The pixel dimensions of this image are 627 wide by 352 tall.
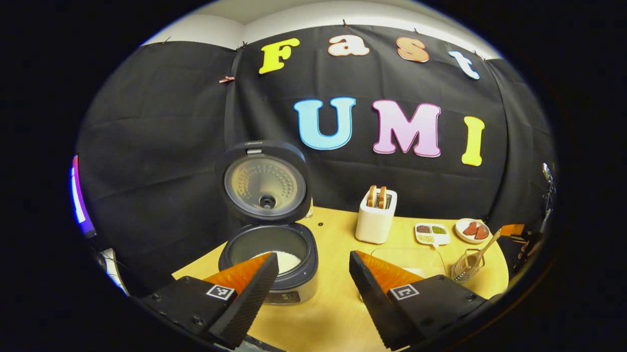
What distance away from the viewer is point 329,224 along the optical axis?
685 millimetres

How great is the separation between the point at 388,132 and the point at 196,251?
1354 mm

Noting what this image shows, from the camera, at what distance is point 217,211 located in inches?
35.61

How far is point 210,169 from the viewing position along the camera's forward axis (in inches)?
34.04

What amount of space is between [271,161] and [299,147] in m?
0.565

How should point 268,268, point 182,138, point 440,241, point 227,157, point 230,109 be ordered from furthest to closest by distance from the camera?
point 230,109
point 182,138
point 440,241
point 227,157
point 268,268

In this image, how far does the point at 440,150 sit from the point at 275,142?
2.587 feet

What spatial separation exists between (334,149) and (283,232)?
1.857 feet

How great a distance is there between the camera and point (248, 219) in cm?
41.4

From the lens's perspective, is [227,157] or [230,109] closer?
[227,157]

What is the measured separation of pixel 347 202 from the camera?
0.866 metres

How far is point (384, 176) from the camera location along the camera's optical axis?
76.6 cm

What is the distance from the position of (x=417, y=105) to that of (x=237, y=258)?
3.320ft

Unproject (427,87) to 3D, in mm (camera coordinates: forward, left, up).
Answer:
(565, -601, 546)

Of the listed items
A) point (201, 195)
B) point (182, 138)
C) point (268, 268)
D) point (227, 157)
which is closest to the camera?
point (268, 268)

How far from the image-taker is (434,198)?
0.683m

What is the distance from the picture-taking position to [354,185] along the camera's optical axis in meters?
0.831

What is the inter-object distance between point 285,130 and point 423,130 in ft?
2.481

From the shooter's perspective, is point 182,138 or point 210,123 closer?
point 182,138

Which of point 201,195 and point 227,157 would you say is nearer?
point 227,157

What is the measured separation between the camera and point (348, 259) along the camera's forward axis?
45.3 cm

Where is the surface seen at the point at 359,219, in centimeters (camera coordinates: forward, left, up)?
(53.6, -16.1, -17.4)

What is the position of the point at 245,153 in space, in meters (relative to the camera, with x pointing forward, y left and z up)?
(0.311, 0.140, 0.054)
